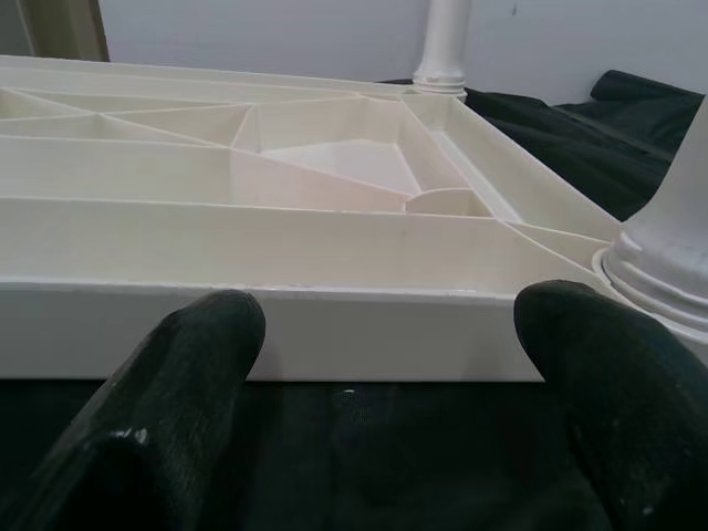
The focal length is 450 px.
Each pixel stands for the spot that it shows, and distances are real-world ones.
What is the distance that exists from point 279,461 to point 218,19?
1.619 ft

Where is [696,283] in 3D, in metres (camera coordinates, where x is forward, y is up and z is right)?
(0.115, -0.006, 0.088)

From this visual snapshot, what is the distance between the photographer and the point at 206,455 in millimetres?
69

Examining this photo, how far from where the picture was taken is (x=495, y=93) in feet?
1.715

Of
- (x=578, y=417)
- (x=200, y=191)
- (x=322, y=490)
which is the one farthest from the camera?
(x=200, y=191)

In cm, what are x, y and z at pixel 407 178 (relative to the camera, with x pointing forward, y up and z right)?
(27.2, 5.0, 3.2)

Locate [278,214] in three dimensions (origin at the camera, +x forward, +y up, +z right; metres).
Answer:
(0.140, 0.014, -0.024)

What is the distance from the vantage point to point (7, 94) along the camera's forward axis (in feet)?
0.811

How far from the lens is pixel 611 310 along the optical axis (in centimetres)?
7.7

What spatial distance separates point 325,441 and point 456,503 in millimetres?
39

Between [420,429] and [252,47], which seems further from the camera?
[252,47]

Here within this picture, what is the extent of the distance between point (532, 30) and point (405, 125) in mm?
323

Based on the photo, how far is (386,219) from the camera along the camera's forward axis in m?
0.146

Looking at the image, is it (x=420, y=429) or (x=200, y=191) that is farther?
(x=200, y=191)

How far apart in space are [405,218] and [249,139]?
0.146m

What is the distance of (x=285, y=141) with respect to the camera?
0.296 metres

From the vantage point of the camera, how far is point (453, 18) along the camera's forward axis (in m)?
0.361

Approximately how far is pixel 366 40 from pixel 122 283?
18.66 inches

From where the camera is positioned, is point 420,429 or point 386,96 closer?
point 420,429

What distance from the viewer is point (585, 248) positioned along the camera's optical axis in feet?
0.502

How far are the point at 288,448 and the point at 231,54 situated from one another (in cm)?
48.0

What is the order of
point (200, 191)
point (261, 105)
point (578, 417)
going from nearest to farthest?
1. point (578, 417)
2. point (200, 191)
3. point (261, 105)

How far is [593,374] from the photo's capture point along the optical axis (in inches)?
2.92
